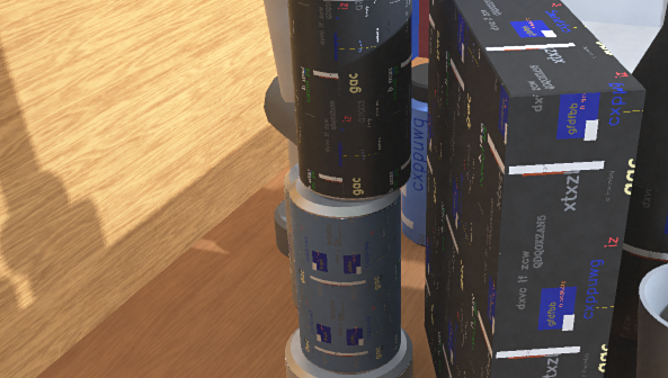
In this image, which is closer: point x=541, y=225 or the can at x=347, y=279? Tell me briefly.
It looks like point x=541, y=225 is nearer.

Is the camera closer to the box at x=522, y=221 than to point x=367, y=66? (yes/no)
yes

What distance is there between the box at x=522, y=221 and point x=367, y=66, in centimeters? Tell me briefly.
13.3 cm or so.

